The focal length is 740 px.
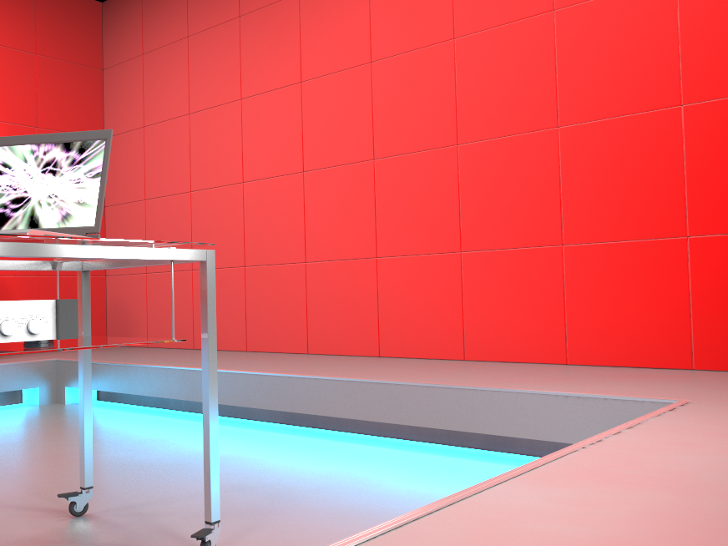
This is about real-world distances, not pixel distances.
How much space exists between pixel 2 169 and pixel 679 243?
2310mm

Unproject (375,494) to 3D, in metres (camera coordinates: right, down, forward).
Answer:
(0.03, 0.63, 2.10)

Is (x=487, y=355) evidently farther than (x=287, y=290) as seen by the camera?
No

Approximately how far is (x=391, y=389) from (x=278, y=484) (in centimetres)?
60

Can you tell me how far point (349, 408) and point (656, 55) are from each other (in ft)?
5.92

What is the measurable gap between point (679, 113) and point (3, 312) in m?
2.45

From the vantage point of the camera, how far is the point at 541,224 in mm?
3165

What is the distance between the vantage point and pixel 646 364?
9.45 ft

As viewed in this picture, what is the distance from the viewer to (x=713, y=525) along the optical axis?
0.97 m

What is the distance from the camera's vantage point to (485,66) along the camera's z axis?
11.0ft

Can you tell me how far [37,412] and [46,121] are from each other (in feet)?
7.05

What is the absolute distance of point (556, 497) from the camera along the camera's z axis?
1122mm

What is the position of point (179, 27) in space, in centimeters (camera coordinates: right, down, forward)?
(-119, -159, 480)

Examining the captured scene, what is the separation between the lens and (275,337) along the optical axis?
4.20m

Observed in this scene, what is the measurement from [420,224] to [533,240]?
606 mm

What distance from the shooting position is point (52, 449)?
288 centimetres

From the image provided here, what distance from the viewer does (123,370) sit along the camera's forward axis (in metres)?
3.77

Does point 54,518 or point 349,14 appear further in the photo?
point 349,14

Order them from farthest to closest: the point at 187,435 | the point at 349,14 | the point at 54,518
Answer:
the point at 349,14, the point at 187,435, the point at 54,518

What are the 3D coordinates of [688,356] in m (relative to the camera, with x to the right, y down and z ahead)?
(1.22, 0.32, 2.78)

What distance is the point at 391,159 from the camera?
12.1 ft

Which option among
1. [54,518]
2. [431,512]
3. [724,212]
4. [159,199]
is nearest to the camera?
[431,512]

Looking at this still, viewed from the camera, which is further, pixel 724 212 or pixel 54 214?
pixel 724 212
